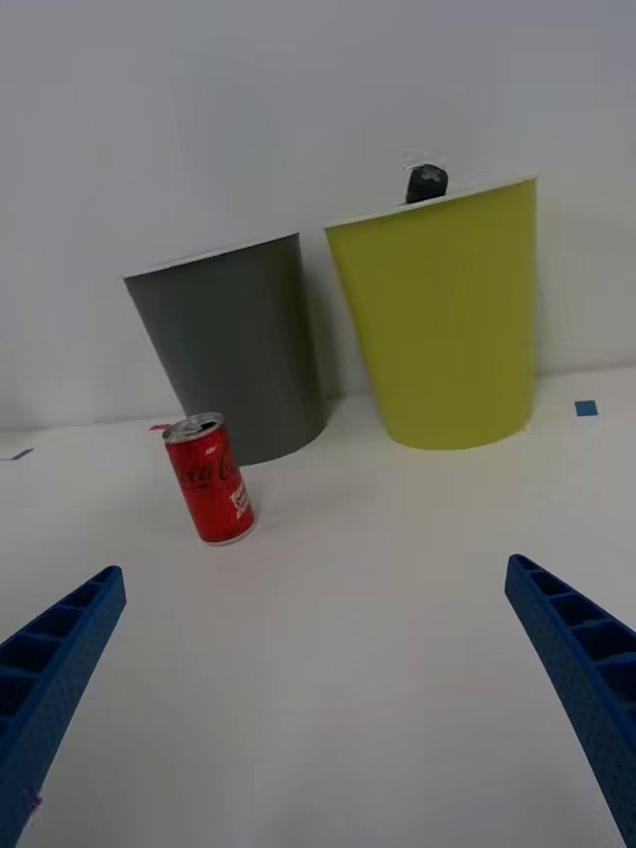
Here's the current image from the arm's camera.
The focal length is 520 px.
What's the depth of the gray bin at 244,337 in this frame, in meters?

Estimated at 0.521 meters.

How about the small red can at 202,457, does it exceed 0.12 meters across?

No

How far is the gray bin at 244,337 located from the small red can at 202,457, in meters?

approx 0.158 meters

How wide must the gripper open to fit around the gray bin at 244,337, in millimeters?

Just about 163 millimeters.

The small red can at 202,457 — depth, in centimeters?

Maybe 41.4 centimeters.

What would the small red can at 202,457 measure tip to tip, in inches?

I'd guess 4.5 inches.

